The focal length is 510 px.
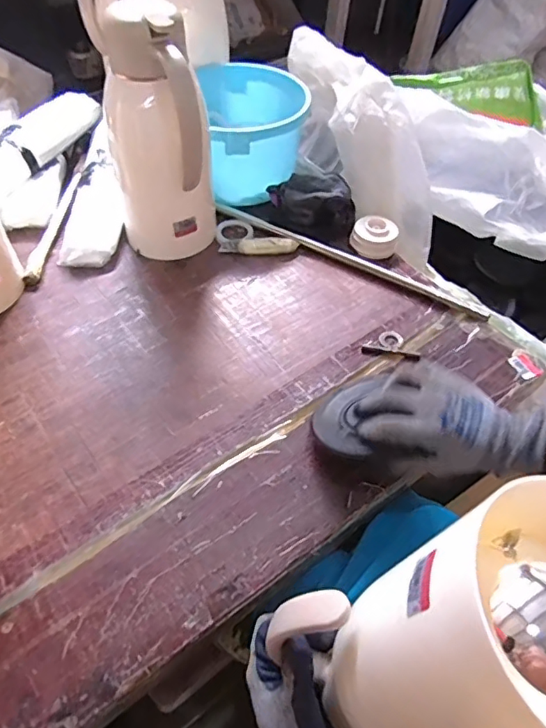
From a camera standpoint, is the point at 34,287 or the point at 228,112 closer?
the point at 34,287

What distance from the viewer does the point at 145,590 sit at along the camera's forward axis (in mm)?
442

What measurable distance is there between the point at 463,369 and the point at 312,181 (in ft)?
1.162

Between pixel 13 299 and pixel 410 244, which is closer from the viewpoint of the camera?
pixel 13 299

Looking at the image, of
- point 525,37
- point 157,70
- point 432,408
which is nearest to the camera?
point 432,408

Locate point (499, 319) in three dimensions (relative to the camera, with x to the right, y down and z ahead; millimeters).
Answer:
(310, -59, 719)

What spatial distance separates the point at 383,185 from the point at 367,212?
45 millimetres

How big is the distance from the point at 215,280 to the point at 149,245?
11.2 cm

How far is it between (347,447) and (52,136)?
2.264ft

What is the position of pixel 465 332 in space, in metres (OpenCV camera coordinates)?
(0.247, -0.039, 0.672)

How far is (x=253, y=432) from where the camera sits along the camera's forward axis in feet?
1.805

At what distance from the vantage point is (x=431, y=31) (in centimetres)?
204.6

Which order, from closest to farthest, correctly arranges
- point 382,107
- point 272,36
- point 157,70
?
point 157,70
point 382,107
point 272,36

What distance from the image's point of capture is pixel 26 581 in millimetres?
439

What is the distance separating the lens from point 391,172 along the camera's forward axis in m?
0.790

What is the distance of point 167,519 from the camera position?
1.593 ft

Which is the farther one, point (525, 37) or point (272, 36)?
point (525, 37)

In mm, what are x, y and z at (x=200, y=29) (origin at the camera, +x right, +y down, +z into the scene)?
(-115, -522, 823)

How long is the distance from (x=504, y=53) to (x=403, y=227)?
2.091 metres

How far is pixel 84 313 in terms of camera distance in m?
0.649

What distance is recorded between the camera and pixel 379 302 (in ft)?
2.271

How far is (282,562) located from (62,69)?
219.2 centimetres

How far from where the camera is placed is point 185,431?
546mm
